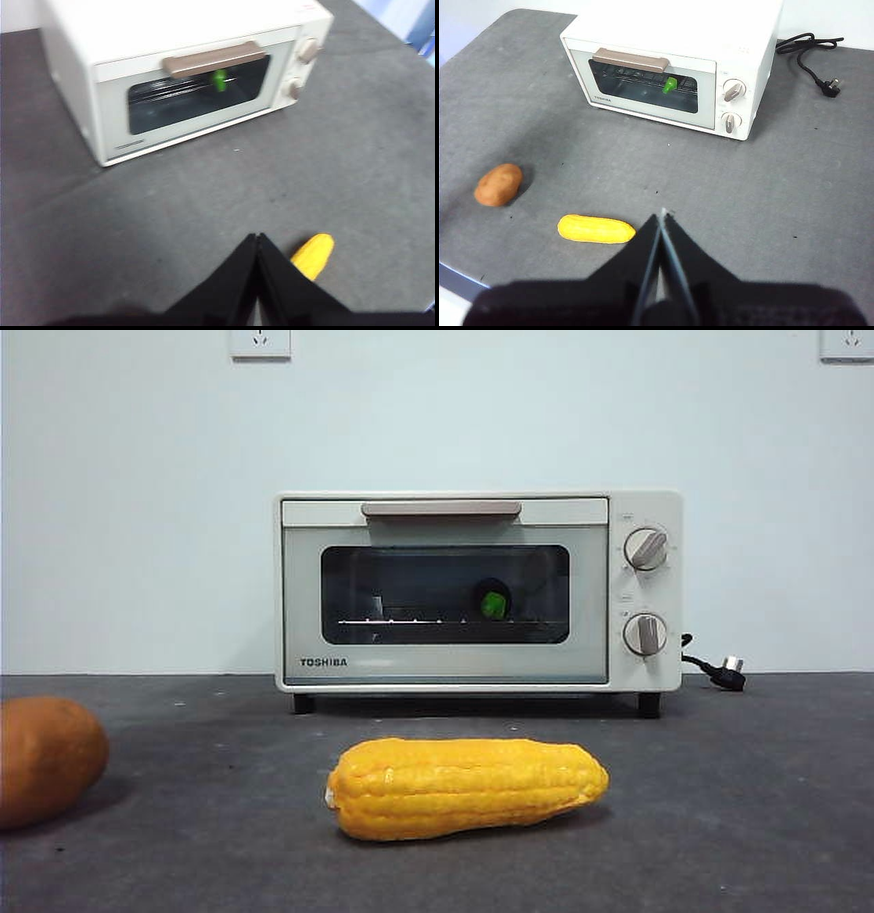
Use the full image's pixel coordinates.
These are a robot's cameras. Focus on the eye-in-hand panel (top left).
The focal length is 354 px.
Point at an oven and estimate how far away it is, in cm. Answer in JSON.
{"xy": [179, 65], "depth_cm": 40.7}
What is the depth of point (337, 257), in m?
0.530
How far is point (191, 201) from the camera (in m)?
0.532
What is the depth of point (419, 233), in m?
0.593
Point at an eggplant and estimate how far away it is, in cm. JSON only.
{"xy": [220, 80], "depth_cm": 51.7}
